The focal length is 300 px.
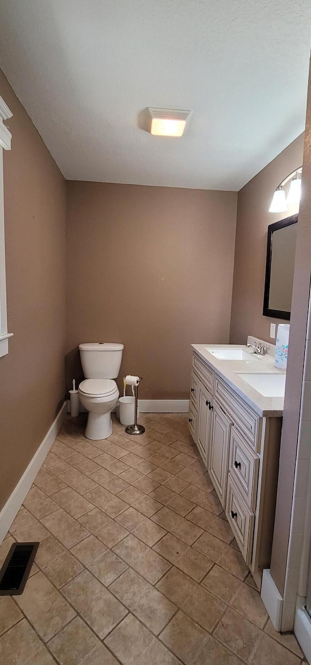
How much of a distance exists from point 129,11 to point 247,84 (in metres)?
0.67

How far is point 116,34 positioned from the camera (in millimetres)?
1234

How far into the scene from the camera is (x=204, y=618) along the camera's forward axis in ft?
4.09

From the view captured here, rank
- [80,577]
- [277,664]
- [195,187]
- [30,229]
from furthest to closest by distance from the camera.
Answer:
[195,187] → [30,229] → [80,577] → [277,664]

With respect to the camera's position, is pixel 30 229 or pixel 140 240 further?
pixel 140 240

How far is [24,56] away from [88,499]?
2.36 m

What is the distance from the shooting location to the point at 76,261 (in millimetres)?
2995

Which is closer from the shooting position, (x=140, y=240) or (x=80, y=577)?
(x=80, y=577)

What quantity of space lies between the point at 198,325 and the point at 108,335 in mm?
950

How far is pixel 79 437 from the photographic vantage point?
8.89ft

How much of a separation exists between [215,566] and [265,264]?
1987 mm

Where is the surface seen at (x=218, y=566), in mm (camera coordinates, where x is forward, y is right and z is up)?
(1483, 301, -1117)

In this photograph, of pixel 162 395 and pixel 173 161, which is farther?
pixel 162 395

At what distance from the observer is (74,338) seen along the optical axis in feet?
10.2

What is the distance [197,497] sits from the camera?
1.96 m

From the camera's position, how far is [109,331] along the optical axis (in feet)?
10.2

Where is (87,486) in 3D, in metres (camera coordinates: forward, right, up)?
(2.04, -0.44, -1.01)

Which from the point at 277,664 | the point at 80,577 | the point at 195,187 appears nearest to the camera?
the point at 277,664

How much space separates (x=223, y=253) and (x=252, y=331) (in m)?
0.96

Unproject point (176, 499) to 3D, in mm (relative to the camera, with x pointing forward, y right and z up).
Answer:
(1930, 132, -1040)

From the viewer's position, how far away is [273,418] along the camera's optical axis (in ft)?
4.07

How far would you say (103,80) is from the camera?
1499 mm

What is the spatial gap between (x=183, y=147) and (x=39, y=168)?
1.02 meters
